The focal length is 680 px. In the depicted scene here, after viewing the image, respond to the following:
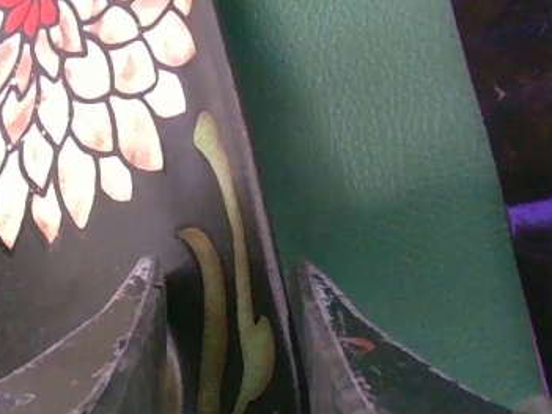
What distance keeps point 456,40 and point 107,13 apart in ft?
0.258

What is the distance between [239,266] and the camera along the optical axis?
13.7 centimetres

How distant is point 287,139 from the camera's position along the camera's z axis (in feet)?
0.516

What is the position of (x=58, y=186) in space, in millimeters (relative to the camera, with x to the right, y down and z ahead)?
(-52, -5, 161)

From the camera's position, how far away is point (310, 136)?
0.505ft

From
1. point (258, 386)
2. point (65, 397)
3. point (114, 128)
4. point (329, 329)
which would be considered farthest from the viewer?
point (114, 128)

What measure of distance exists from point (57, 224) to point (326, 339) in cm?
8.7

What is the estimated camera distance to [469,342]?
0.461 feet

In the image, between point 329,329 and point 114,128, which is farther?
point 114,128

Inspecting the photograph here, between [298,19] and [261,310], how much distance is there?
65 millimetres

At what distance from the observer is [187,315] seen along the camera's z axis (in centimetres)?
14.1

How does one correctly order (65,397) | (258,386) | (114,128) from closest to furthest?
(65,397) → (258,386) → (114,128)

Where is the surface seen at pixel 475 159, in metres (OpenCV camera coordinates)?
(0.039, -0.009, 0.135)

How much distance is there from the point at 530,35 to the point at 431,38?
0.019m

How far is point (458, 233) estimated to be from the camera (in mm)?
139

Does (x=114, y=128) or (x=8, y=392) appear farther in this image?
(x=114, y=128)

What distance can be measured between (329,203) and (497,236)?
3.8cm

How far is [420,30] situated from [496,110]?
2.2 centimetres

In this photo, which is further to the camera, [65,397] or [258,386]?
[258,386]

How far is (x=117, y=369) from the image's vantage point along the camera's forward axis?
0.086 m

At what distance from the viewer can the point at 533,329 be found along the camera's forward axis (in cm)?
13.2

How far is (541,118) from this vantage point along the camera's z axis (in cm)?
12.6

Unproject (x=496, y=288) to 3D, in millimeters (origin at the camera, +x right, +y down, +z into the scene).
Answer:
(43, 16, 136)
